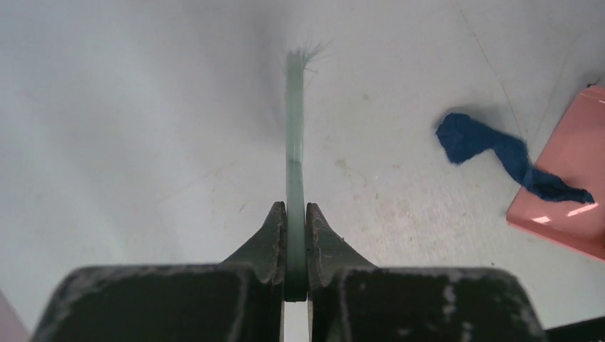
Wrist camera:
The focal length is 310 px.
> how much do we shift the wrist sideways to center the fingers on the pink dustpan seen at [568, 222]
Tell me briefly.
I'd say 27.3 cm right.
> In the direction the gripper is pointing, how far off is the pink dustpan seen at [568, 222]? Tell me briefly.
7.6 cm more.
